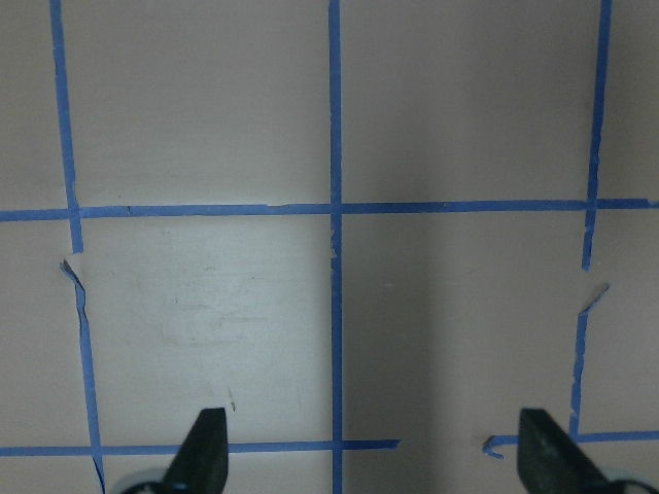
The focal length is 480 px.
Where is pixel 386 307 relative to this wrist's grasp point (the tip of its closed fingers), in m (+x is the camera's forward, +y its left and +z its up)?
(0.303, -0.039, -0.001)

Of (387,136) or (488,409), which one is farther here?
(488,409)

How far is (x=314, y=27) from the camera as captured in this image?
419 millimetres

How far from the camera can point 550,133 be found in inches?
17.34

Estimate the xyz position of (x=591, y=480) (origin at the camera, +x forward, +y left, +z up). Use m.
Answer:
(0.109, -0.059, -0.054)

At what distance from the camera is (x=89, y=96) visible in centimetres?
42.3

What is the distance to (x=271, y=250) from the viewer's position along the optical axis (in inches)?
17.74

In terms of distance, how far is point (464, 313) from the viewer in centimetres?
46.6

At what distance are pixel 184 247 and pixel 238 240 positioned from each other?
51 millimetres

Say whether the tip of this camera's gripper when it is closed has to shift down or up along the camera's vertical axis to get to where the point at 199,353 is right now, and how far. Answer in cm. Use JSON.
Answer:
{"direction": "down", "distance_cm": 4.7}

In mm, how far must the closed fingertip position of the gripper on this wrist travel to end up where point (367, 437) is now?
353

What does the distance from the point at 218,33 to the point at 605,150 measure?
37.0 cm

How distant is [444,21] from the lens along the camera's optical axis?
1.382 feet

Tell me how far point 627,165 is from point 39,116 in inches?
21.35

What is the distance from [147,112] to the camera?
1.401 ft

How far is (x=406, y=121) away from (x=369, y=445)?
1.056 feet

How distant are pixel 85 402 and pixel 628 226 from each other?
557mm

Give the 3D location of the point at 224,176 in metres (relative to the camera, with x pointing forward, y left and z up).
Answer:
(0.438, 0.100, 0.064)

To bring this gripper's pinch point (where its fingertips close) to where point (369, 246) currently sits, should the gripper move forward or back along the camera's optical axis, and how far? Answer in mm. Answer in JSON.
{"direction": "forward", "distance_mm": 292}

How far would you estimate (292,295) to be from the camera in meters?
0.458

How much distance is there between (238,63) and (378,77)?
0.411ft

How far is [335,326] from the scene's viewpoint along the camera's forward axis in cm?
46.4

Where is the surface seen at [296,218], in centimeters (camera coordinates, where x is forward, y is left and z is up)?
(44.7, 3.6, 2.6)

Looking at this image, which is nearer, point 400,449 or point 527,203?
point 527,203
